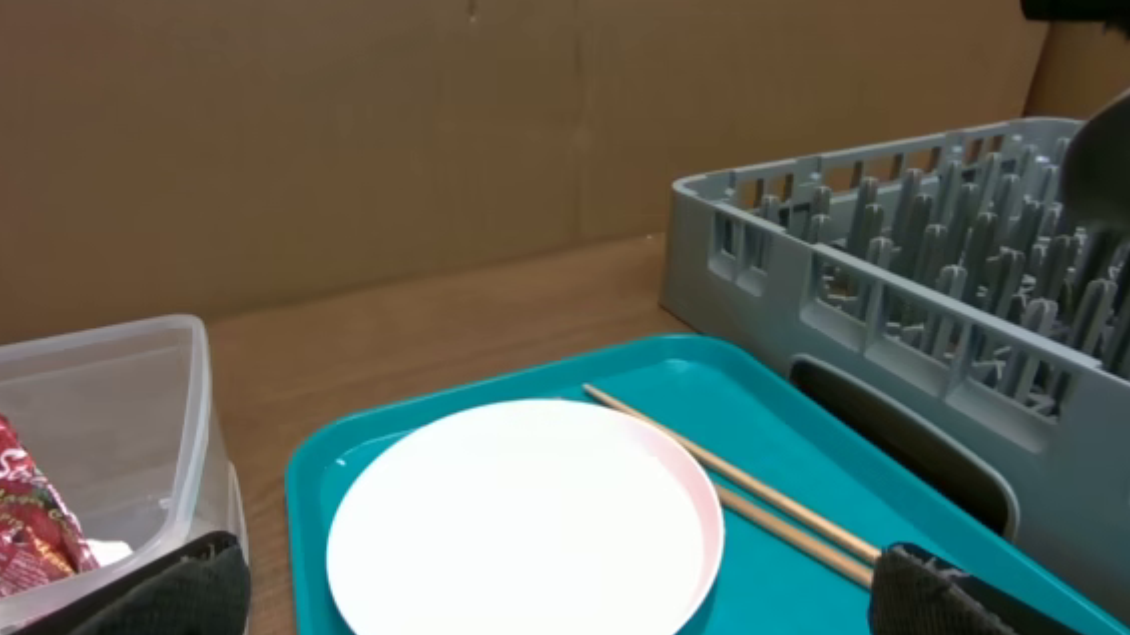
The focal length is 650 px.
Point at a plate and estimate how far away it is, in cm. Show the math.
Position in the image: (523, 553)
Opposite edges: (327, 547), (722, 547)
Span in the image = 722 − 327 = 395 px
Physical span ≈ 18.0 cm
Distance from the camera = focal length × physical span ÷ span in the image = 650 × 18.0 ÷ 395 = 29.6 cm
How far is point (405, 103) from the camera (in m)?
0.55
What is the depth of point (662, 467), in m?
0.35
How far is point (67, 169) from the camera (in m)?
0.48
